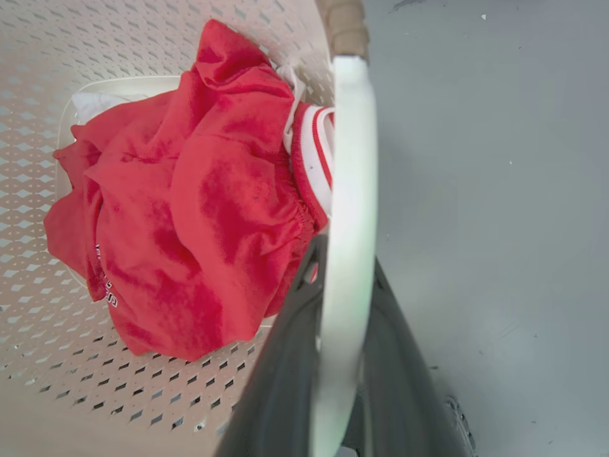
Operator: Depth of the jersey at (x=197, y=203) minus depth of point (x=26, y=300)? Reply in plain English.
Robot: Just about -7.5 centimetres.
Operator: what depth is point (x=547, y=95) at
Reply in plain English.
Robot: About 30.7 centimetres from the camera.
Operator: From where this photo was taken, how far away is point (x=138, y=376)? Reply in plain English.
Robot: It's 20.2 centimetres away.
